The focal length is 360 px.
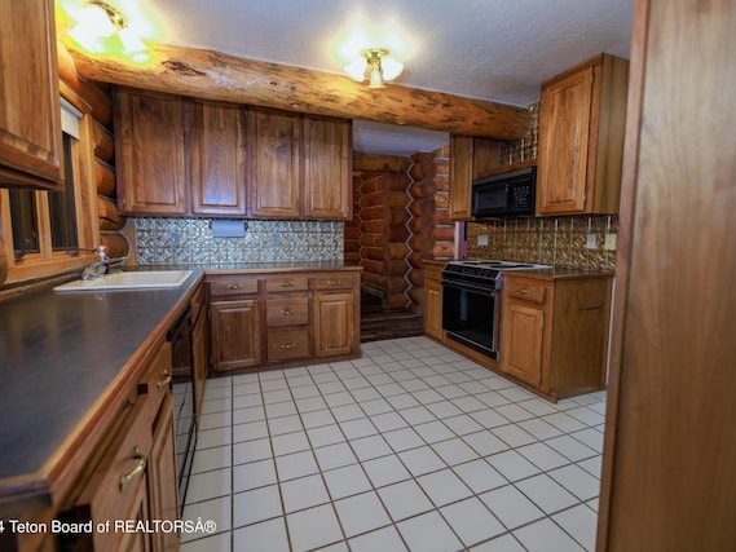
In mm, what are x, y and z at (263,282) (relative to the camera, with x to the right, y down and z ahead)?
(-853, 53, 2948)

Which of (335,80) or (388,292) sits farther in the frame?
(388,292)

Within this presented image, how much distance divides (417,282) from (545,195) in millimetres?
2745

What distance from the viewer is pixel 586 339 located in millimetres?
2587

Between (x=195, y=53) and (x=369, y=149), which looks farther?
(x=369, y=149)

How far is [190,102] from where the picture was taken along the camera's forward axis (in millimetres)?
2938

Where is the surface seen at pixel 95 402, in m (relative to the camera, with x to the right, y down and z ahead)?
(-0.44, 0.20, 0.58)

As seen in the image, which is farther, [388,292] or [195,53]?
[388,292]

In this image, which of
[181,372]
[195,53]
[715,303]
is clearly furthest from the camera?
[195,53]

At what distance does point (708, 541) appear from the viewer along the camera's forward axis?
668 mm

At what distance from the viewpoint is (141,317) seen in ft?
3.83

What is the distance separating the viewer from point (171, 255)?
3.20 m

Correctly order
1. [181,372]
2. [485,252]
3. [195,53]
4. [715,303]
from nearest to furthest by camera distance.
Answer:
[715,303]
[181,372]
[195,53]
[485,252]

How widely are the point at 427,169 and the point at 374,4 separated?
10.7ft

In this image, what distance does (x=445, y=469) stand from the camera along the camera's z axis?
176cm

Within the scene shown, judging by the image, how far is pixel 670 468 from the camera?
720mm

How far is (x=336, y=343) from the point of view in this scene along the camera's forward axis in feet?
10.6

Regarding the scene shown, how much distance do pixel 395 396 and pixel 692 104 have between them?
2275mm

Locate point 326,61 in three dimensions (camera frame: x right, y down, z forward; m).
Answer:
(-0.30, -1.55, 2.60)

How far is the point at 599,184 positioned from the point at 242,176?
2787 millimetres

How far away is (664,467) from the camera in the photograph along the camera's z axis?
2.40 feet

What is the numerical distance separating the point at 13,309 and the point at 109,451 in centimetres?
101

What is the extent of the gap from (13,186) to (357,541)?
173cm
